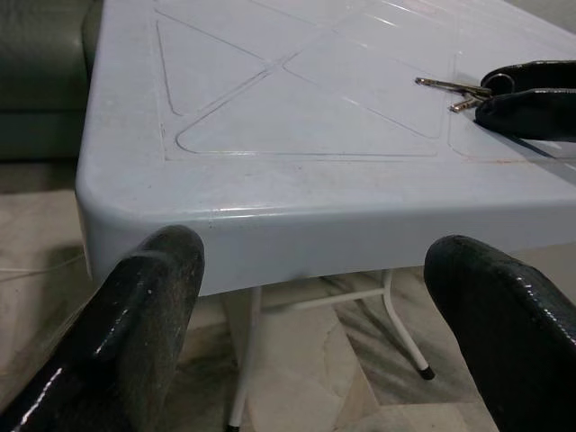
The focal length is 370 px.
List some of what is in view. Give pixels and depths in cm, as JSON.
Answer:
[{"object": "keys", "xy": [454, 87], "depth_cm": 28.6}]

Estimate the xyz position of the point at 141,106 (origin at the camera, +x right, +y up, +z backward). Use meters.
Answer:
(-0.071, 0.053, -0.171)

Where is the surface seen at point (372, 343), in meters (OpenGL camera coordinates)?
(0.213, -0.333, -0.978)

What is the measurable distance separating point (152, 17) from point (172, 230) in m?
0.232

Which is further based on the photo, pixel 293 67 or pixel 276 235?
pixel 293 67

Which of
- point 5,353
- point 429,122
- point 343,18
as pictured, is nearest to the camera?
point 429,122

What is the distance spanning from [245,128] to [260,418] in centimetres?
80.0

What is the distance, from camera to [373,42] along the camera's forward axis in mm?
340

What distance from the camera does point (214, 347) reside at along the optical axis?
2.901 ft

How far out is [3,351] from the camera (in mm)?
796

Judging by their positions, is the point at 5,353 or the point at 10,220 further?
the point at 10,220

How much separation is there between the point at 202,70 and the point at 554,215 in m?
0.219

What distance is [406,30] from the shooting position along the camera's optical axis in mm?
401

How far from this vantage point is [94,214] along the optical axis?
4.78 inches

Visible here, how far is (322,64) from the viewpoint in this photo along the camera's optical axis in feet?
0.876

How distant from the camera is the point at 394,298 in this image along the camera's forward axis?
1100 mm

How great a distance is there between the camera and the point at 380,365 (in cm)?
94.1

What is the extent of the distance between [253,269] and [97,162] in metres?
0.073
